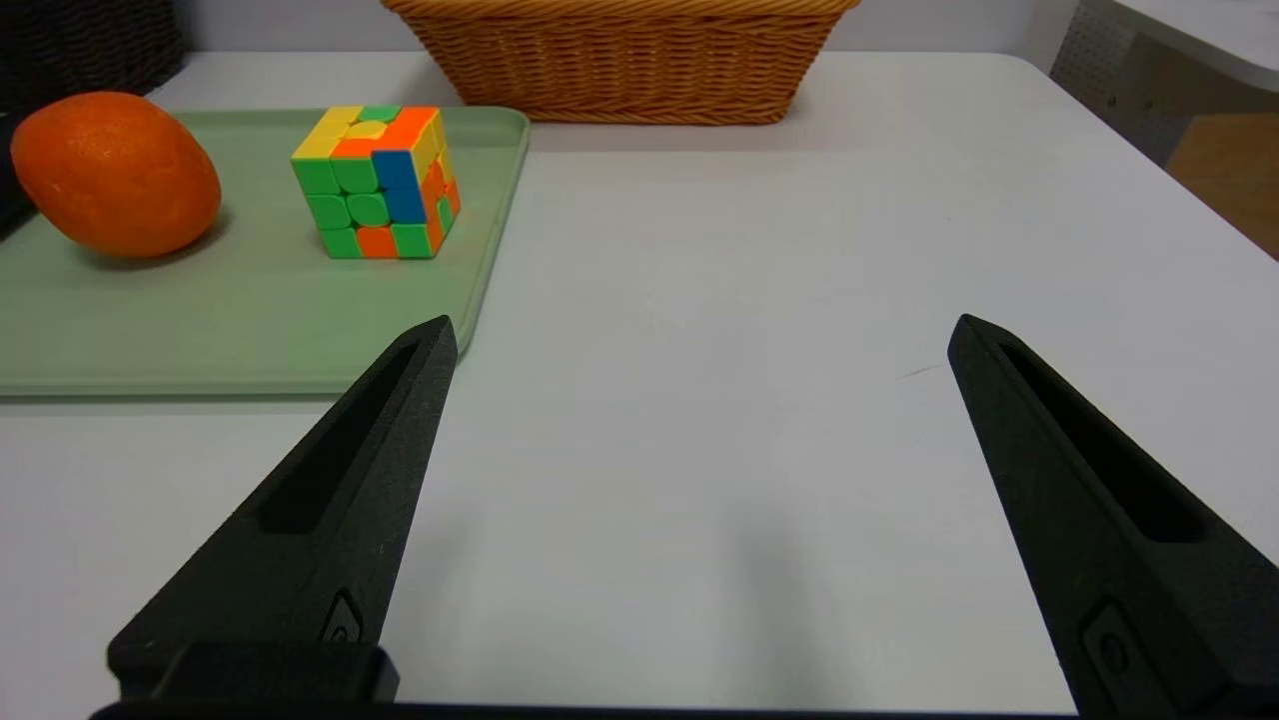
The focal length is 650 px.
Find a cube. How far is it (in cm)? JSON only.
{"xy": [371, 161], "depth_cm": 28.8}
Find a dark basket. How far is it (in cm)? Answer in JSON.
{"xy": [82, 46], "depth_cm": 43.5}
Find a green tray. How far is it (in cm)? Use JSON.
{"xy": [246, 316], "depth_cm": 29.4}
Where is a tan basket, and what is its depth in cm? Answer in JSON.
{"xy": [580, 61], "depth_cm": 41.1}
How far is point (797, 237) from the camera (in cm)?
34.6
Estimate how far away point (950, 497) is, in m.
0.224
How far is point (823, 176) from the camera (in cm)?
39.8
